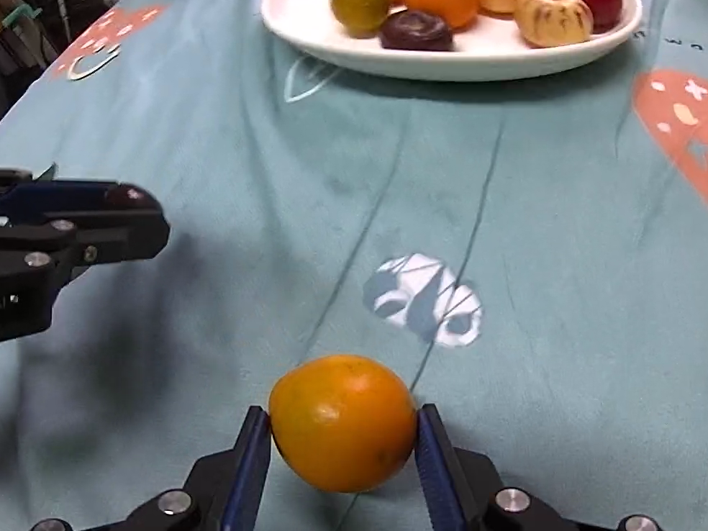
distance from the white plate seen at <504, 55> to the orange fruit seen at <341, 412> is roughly 7 inches
